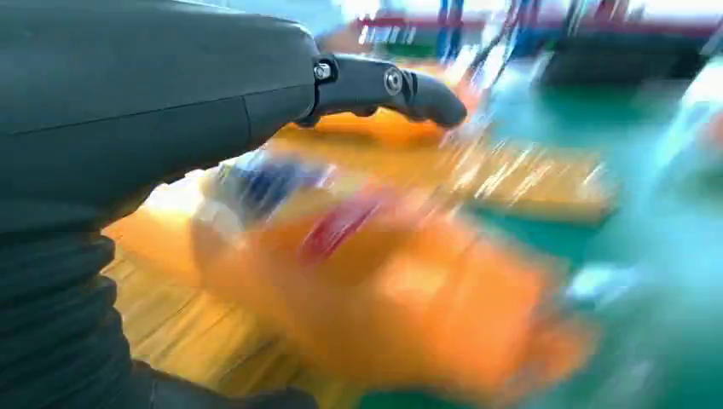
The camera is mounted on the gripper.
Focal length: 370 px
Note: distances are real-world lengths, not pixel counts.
(1) Measure pixel (662,348) to pixel (661,333), straight line.
Solution: approx. 1 cm
(2) Give the depth of pixel (661,333) relative to the camera.
Solution: approx. 16 cm
(3) camera to pixel (662,348) distance pls
Solution: approx. 16 cm
(4) How far into the scene is pixel (683,290), counting from the camera?
Solution: approx. 19 cm
